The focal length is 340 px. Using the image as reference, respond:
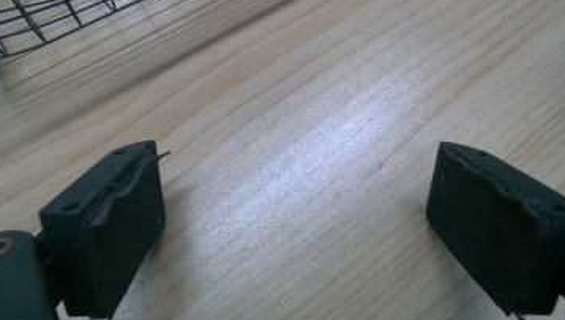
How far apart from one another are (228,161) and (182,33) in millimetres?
59

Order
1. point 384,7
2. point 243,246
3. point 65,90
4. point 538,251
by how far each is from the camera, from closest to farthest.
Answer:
point 538,251
point 243,246
point 65,90
point 384,7

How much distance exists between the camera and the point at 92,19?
13.6cm

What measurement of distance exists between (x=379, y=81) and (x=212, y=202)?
7.4 cm

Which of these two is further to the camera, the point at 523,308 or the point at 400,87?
the point at 400,87

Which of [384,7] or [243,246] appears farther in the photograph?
[384,7]

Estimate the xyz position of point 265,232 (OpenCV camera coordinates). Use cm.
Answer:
(-0.5, 2.2, 10.1)

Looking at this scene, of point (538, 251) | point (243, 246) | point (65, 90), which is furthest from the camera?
point (65, 90)

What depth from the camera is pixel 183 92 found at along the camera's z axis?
12.2cm

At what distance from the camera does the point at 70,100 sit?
120 millimetres

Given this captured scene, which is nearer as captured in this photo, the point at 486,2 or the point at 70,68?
the point at 70,68

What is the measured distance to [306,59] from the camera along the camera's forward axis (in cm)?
13.0

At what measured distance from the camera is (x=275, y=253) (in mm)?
99

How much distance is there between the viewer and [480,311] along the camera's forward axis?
94mm

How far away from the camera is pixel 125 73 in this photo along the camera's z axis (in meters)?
0.12

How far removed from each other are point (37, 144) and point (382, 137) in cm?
11.6

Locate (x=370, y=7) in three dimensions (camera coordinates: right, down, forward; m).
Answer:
(0.036, -0.063, 0.143)

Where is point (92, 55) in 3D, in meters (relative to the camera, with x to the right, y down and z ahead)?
(-0.072, -0.039, 0.128)

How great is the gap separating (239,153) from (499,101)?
95mm

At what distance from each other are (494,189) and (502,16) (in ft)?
0.35

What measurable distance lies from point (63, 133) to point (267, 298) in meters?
0.09

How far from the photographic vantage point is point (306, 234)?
0.333 ft

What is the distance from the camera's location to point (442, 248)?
0.10 m
